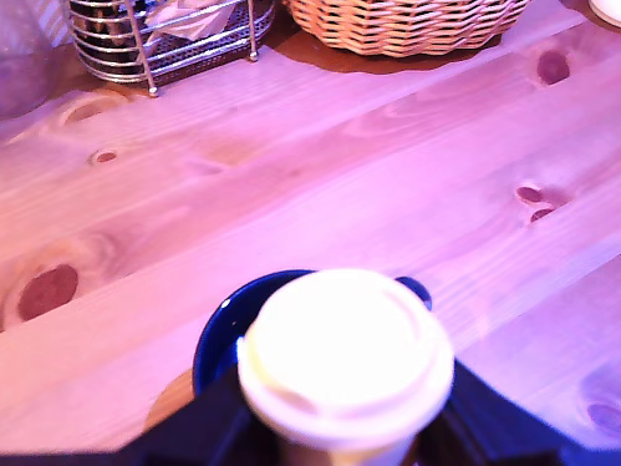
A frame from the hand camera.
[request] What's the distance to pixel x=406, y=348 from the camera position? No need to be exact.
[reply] Approx. 86 millimetres
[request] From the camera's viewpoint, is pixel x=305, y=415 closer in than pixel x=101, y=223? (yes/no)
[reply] Yes
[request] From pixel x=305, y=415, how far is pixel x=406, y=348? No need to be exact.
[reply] Approx. 18 millimetres
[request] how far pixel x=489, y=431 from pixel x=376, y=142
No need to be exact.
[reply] Approx. 339 millimetres
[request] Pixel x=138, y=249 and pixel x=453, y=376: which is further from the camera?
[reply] Pixel x=138, y=249
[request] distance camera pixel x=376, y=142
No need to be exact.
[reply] Approx. 409 millimetres
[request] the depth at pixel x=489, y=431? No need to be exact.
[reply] Approx. 84 millimetres
